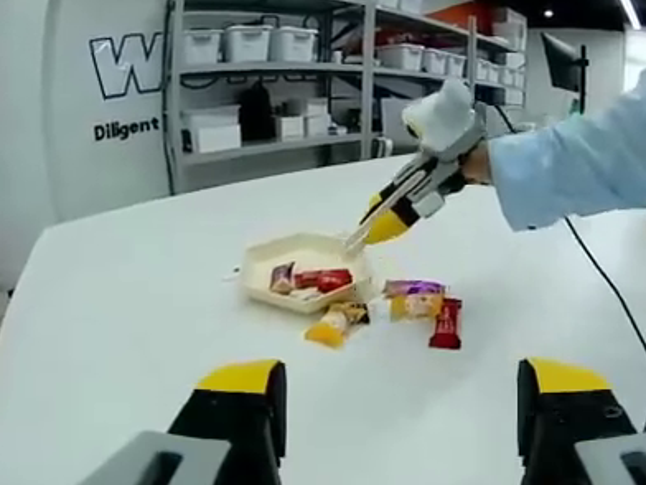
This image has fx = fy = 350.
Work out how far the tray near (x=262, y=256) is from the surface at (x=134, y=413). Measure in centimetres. around 34.5 cm
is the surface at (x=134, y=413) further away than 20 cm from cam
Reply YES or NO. YES
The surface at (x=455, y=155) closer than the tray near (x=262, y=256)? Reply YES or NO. YES
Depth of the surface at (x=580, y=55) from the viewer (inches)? around 64.2 in
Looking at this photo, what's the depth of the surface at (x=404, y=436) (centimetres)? around 27.5 cm
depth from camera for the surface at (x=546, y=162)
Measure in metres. around 0.323 m
